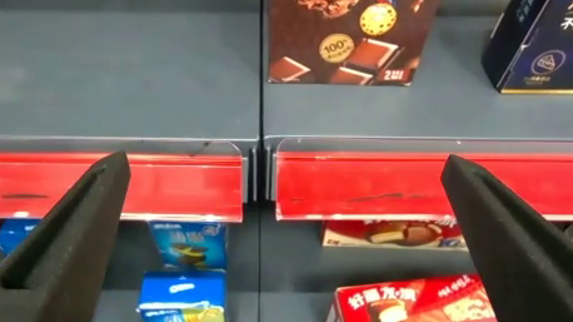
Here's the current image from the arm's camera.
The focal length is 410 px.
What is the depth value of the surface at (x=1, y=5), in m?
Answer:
Approximately 0.317 m.
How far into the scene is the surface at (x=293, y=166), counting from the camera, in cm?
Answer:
Approximately 23.6 cm.
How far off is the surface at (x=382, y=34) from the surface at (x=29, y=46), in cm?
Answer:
Approximately 24.3 cm.
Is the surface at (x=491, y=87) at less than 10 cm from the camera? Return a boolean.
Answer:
False
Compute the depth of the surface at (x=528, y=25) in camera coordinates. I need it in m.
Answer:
Approximately 0.245 m.
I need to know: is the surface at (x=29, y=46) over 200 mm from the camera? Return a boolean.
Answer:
True
